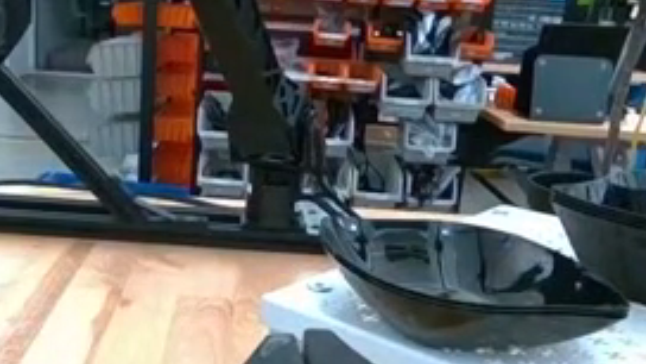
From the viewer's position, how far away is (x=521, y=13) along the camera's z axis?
8.307ft

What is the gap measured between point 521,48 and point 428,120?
409mm

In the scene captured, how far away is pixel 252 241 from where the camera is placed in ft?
2.536

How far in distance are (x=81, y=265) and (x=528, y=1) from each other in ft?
6.994

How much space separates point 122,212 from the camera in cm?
77.4

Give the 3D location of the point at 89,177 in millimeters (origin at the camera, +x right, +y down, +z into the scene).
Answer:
(-239, -5, 755)

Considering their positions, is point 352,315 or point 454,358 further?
point 352,315

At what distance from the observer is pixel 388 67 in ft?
7.782

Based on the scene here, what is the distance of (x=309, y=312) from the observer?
28.5 cm

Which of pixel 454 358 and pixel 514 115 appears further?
pixel 514 115

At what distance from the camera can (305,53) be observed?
2382 millimetres

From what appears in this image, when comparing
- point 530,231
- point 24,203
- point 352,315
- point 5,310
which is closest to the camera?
point 352,315

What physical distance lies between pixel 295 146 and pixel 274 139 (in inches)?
0.91

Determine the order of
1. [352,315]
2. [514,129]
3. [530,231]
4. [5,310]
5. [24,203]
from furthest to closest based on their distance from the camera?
[514,129] → [24,203] → [5,310] → [530,231] → [352,315]

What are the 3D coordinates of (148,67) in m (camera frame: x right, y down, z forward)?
(-0.600, -0.389, 2.573)

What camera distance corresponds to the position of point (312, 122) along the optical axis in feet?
2.463

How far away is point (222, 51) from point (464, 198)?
219.2 cm

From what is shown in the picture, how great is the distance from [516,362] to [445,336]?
2.4cm

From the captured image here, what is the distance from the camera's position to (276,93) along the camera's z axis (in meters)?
0.682

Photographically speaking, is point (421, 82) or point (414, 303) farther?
point (421, 82)

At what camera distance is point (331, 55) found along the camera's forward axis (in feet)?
7.765

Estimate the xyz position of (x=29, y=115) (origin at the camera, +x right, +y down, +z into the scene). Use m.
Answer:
(-0.292, -0.067, 0.732)

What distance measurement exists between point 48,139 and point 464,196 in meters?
2.147
